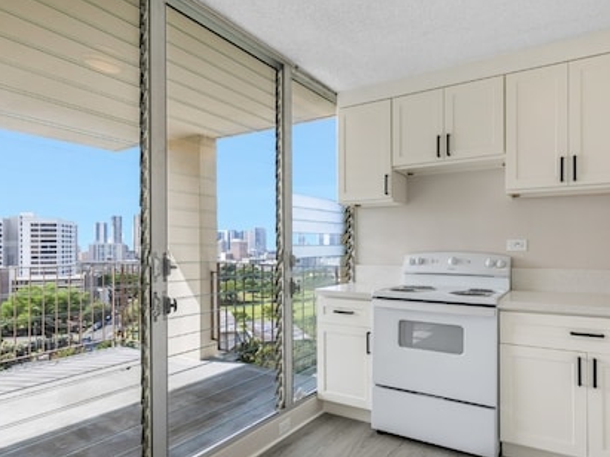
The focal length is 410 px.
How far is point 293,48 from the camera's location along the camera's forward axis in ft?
8.58

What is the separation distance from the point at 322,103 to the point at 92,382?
2852mm

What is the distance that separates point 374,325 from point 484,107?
1588 mm

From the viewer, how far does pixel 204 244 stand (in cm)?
312

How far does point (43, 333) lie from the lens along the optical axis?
1994 millimetres

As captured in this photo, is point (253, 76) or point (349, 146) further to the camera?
point (349, 146)

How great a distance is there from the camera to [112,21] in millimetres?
1894

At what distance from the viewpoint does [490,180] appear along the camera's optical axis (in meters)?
2.88

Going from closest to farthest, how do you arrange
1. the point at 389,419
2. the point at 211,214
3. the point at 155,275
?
the point at 155,275 < the point at 389,419 < the point at 211,214

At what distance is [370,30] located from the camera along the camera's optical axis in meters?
2.36

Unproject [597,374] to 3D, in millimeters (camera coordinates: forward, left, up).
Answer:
(1964, -1505, -753)

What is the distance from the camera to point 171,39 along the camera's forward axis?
2246 mm

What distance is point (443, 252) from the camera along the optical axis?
118 inches

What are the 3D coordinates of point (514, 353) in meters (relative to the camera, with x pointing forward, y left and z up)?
(2.20, -1.19, -0.71)

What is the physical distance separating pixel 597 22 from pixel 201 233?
277 cm

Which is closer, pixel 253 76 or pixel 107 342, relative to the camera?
pixel 107 342

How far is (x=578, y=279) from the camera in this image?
8.35 feet

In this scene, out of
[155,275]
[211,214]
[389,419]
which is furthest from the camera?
[211,214]

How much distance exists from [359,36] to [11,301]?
87.5 inches

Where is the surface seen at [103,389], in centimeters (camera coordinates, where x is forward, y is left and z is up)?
(314, 153, -124)

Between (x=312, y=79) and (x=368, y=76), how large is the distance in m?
0.41

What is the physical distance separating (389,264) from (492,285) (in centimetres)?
82
